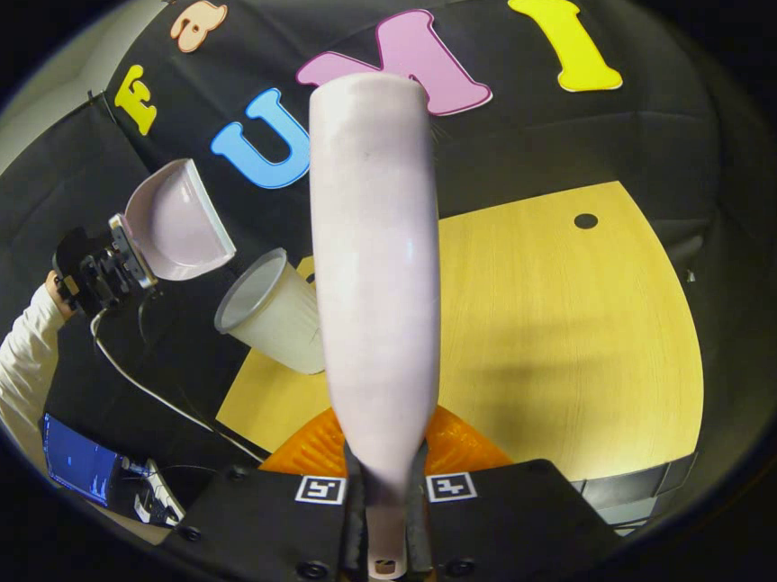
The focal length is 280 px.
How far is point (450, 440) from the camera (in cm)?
9.2
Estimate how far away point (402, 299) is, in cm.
8.0
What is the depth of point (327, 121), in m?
0.07
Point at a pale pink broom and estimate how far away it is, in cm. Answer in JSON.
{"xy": [378, 265], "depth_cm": 7.7}
